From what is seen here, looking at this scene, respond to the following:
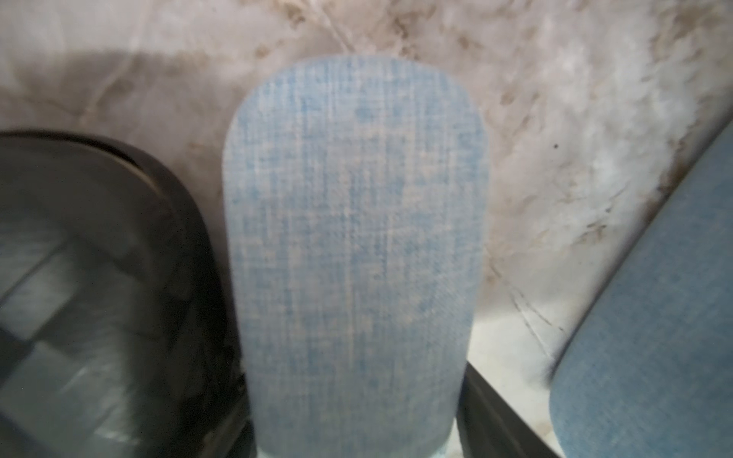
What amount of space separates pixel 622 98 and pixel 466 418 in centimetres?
11.2

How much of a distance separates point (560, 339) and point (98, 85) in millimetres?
193

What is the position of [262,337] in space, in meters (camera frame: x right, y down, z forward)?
(-0.022, 0.023, 0.058)

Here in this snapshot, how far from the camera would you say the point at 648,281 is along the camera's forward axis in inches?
3.79

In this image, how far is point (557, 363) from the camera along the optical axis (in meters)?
0.127

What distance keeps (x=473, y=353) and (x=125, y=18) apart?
0.160 metres

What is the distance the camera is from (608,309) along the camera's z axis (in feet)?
0.349

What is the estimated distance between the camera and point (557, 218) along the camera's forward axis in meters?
0.099

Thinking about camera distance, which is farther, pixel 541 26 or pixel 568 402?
pixel 568 402

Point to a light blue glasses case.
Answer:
(353,237)

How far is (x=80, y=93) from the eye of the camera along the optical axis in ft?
0.224

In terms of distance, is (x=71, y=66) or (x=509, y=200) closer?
(x=71, y=66)

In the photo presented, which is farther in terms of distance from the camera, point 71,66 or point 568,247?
point 568,247

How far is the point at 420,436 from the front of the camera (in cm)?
7.1

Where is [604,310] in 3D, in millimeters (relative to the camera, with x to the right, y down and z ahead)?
(102, 32, 108)

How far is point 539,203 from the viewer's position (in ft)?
0.315

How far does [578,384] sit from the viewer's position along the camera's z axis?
0.110 meters
